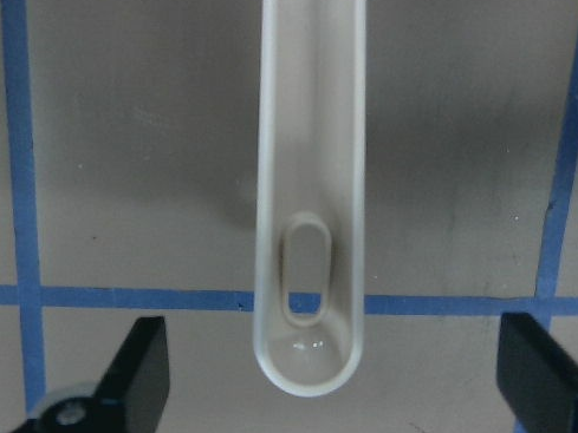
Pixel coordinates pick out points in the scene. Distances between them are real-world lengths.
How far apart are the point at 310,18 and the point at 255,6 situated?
22mm

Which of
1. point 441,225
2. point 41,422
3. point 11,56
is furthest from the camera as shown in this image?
point 441,225

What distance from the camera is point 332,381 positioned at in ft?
0.594

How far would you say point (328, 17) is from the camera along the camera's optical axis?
0.727 feet

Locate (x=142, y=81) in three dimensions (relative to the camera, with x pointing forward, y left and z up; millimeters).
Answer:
(225, 60, 55)

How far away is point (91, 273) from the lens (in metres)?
0.247

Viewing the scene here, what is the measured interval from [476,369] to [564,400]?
0.169 m

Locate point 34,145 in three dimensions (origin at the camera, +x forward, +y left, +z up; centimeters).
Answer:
(23.0, 10.6, 3.0)

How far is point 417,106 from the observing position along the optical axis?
234 mm

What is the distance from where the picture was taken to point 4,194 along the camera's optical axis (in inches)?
9.24

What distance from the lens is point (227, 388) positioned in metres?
0.267

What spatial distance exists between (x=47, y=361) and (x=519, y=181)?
9.03 inches

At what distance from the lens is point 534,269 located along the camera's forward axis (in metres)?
0.259

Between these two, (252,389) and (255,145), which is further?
(252,389)

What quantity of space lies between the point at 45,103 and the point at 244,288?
116mm

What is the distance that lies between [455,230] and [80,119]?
17.0 centimetres

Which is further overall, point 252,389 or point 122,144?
point 252,389

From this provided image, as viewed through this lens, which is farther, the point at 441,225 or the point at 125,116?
the point at 441,225

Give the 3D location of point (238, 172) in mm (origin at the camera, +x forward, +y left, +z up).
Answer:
(238, 22, 19)

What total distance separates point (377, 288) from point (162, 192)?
10.6cm

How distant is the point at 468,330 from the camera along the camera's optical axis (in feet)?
0.874

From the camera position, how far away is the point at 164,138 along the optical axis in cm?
23.2

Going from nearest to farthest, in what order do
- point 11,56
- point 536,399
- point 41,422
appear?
point 41,422 → point 536,399 → point 11,56
